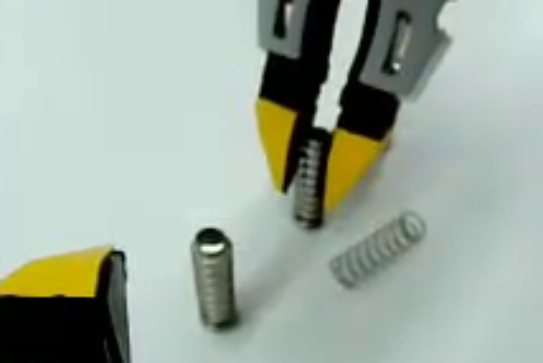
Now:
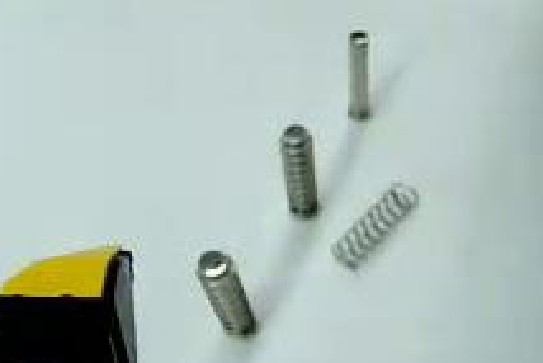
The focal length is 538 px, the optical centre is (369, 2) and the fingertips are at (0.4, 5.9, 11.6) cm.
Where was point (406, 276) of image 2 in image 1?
[404, 303]
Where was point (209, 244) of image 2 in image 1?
[209, 223]
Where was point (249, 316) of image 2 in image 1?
[237, 310]
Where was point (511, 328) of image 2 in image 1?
out of view
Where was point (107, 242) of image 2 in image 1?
[101, 239]
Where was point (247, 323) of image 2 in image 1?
[233, 317]
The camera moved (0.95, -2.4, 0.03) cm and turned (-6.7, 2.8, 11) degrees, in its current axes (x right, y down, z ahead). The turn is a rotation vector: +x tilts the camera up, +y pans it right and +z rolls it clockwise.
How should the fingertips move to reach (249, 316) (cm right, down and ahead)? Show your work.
In image 1: (237, 310)
Lens distortion: large, but it has little effect on this depth
Without the rotation = (237, 310) rotated by (6.7, -2.8, -11) degrees = (270, 255)
Disparity in y = 255 − 316 = -61 px
Pixels from centre = 255 − 2 = 253 px
Depth = (focal length × move down − pixels from centre × move ahead) ÷ disparity = (538 × (-2.4) − 253 × 0.03) ÷ (-61) = (-1291.2 − 7.59) ÷ (-61) = -1298.79 ÷ (-61) = 21.3 cm
Right of the camera ≈ -5.5 cm
Down from the camera ≈ 14.4 cm
Offset = (right, down, depth) − fingertips = (-5.5, 14.4, 21.3) − (0.4, 5.9, 11.6) = (-5.9, 8.5, 9.7) cm
Would the fingertips close on that exact spot? no
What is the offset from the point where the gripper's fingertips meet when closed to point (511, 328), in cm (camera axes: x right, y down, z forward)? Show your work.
In image 1: out of view, so can't triangulate
Depth by eye ≈ 20.9 cm
Right of the camera ≈ 6.5 cm
Down from the camera ≈ 15.0 cm
Offset = (right, down, depth) − fingertips = (6.5, 15.0, 20.9) − (0.4, 5.9, 11.6) = (6.1, 9.1, 9.3) cm
Would the fingertips close on that exact spot? no
